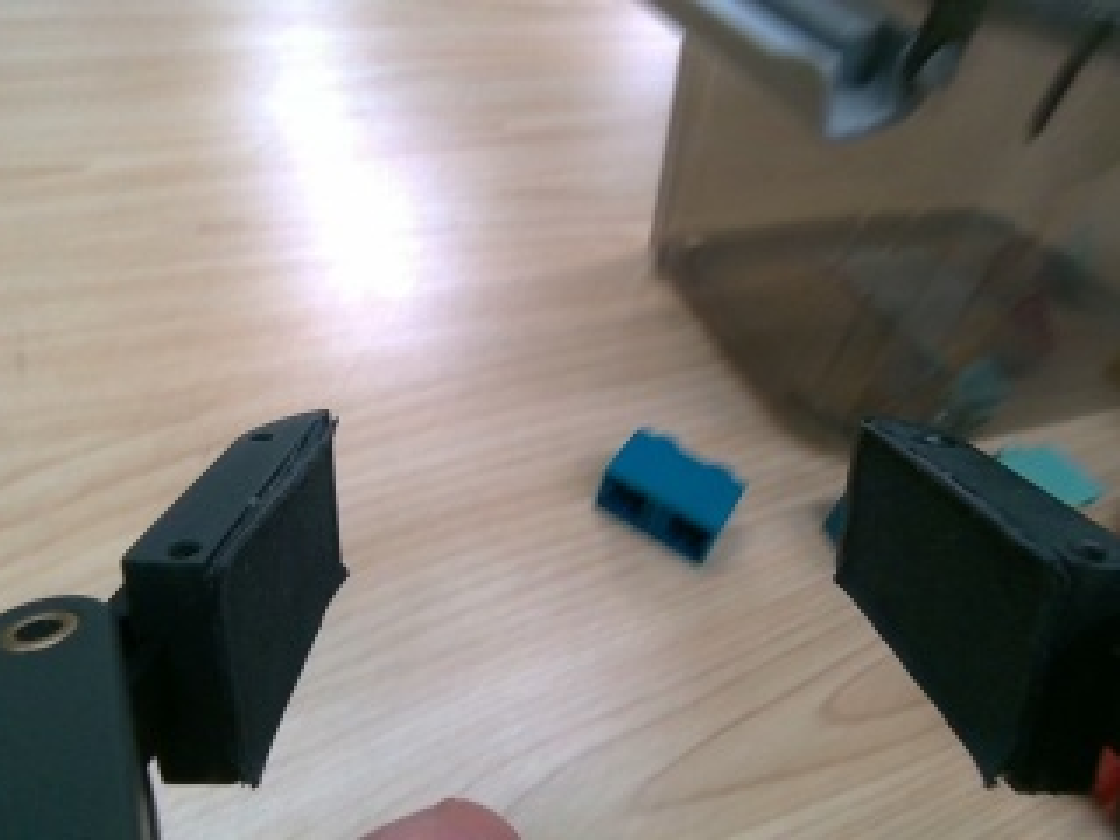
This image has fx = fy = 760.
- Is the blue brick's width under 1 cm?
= No.
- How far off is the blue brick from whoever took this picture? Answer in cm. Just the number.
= 18.7
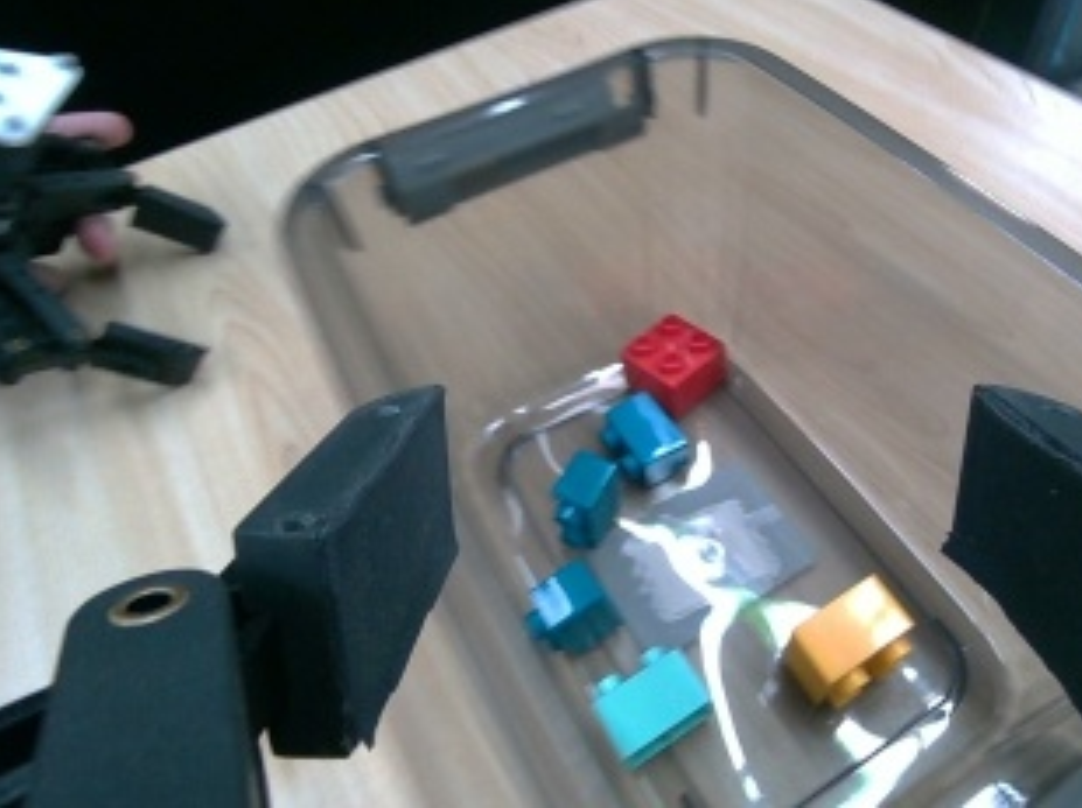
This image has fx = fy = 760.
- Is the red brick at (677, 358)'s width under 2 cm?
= No.
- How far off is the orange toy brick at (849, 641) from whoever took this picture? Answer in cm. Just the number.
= 22.1
